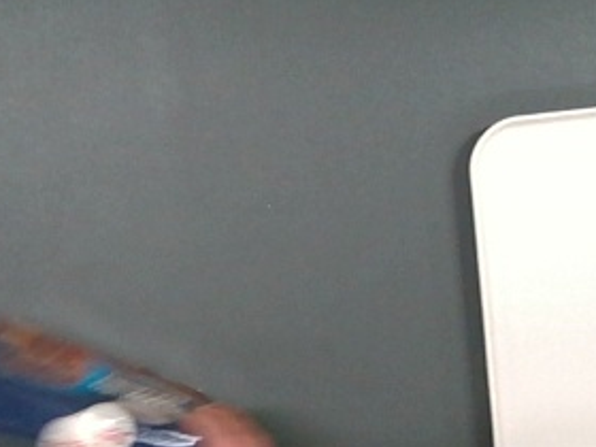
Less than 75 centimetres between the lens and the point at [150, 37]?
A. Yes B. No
A. Yes
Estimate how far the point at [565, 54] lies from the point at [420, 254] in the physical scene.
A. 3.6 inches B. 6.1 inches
B. 6.1 inches
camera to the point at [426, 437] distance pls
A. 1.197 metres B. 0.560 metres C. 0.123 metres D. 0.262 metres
B. 0.560 metres
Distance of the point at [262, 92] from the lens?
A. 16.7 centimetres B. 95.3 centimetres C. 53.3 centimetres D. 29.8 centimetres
C. 53.3 centimetres
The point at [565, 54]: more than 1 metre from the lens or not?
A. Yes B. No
B. No
